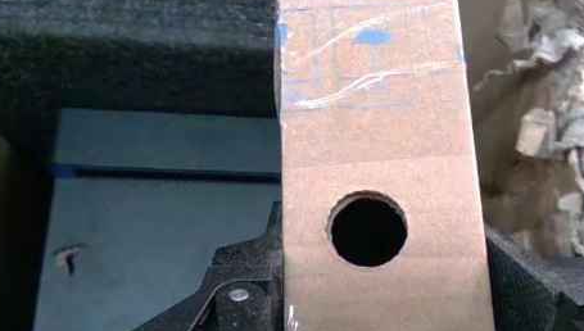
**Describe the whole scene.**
A brown cardboard piece with a round hole and a faded blue umbrella symbol stands upright in the middle, between dark gripper parts. To its left is a flat, dark blue-grey surface with a raised bar along its far edge and a dark, rough-looking border beyond. On the right there is a blurry brown area with pale, crumpled or torn-looking pieces.

**What depth would a depth sensor at the camera report for the small brown box at (377, 161)? [cm]**
13.8 cm

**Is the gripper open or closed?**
It's open, with its dark jaws spread to either side of the cardboard.

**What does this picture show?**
It shows a close view of a brown cardboard piece with a round hole in it, between the dark parts of a gripper, with a blue-grey surface to the left.

